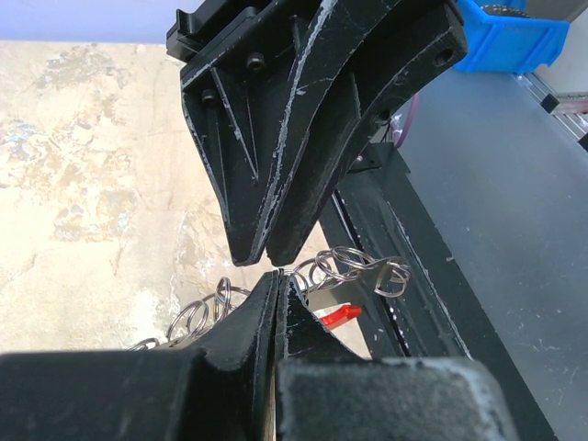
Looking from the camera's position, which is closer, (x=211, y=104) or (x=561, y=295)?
(x=211, y=104)

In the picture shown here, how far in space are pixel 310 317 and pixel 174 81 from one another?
0.566 metres

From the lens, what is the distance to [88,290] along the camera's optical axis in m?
0.351

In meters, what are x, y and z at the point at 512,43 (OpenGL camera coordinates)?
(0.416, 0.352, -0.693)

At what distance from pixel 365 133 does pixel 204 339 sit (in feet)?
0.346

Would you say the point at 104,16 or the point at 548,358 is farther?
the point at 104,16

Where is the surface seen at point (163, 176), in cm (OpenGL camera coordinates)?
(-17.1, 5.9, -44.9)

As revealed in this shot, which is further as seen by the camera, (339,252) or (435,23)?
(339,252)

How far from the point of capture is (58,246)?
37.1 centimetres

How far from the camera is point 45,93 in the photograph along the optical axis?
1.627 feet

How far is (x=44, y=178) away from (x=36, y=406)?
0.479 metres

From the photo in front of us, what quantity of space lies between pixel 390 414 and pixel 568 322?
0.510 meters

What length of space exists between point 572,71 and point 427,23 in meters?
0.900

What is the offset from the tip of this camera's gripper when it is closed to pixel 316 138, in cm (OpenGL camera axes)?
(1.5, 6.0, -0.1)

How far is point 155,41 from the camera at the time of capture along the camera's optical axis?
25.82 inches

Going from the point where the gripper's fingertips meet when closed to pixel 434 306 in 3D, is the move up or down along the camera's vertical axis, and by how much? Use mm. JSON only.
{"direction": "down", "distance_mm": 70}

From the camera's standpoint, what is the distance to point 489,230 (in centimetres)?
48.6

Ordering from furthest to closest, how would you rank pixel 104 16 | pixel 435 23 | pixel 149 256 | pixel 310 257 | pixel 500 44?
pixel 500 44, pixel 104 16, pixel 310 257, pixel 149 256, pixel 435 23

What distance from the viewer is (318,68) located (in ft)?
0.383

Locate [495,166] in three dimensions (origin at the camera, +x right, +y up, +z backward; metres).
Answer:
(0.314, 0.091, -0.570)

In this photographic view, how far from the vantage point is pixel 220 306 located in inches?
14.35

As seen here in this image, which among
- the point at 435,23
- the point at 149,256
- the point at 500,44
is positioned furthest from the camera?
the point at 500,44

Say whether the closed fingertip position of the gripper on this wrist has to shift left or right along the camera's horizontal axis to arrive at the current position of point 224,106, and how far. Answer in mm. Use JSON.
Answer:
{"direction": "left", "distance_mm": 22}

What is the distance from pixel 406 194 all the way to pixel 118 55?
0.506 metres

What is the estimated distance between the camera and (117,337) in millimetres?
330

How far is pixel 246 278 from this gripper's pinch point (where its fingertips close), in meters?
0.248

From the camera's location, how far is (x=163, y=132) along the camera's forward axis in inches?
19.43
